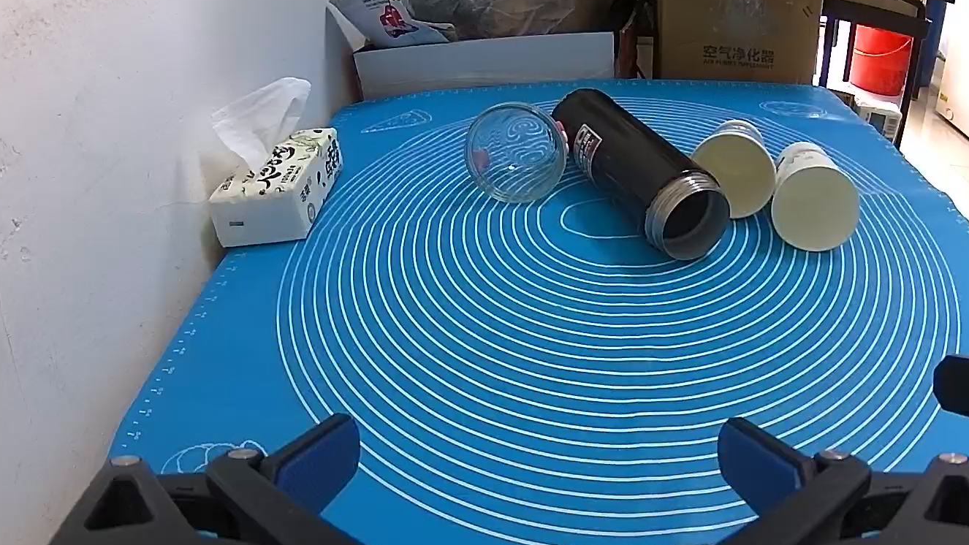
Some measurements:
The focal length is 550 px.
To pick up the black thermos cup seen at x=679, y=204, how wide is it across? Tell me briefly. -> The black thermos cup seen at x=679, y=204 measures 5.9cm across.
